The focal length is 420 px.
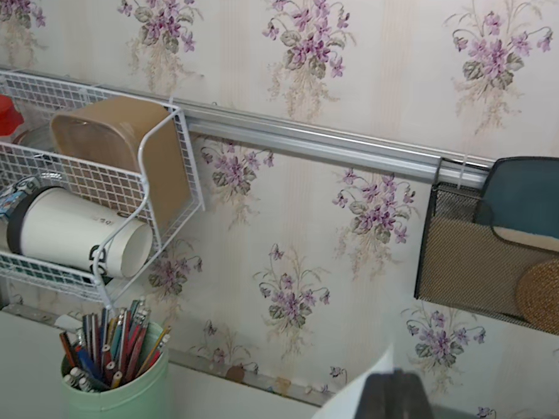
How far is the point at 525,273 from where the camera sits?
1.380 ft

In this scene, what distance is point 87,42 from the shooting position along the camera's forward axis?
2.183 ft

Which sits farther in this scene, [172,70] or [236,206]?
[236,206]

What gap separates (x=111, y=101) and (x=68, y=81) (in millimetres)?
112

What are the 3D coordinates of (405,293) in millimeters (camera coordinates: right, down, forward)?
(186, 113, 605)

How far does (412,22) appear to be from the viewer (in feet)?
1.534

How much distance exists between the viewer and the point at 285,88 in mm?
569

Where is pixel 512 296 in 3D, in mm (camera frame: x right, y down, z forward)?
(262, 94, 444)

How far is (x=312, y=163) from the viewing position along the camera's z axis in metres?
0.595

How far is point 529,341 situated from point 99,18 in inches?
28.92

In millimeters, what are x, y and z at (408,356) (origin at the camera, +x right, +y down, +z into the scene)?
(198, 205, 637)

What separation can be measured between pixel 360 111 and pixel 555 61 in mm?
244

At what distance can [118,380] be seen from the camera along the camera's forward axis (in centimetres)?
52.1

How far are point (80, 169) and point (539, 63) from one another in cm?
55.5

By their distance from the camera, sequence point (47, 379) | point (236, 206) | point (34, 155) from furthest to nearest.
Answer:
point (47, 379) → point (236, 206) → point (34, 155)

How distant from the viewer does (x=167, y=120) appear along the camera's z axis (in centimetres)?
54.2

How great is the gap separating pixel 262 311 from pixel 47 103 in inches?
16.12

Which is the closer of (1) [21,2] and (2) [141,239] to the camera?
(2) [141,239]

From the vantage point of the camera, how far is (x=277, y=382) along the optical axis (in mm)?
736

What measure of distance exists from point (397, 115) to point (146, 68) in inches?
14.33

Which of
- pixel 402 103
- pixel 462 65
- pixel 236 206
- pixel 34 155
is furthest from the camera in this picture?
pixel 236 206

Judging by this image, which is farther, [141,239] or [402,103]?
[141,239]

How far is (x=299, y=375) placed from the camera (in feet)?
2.379
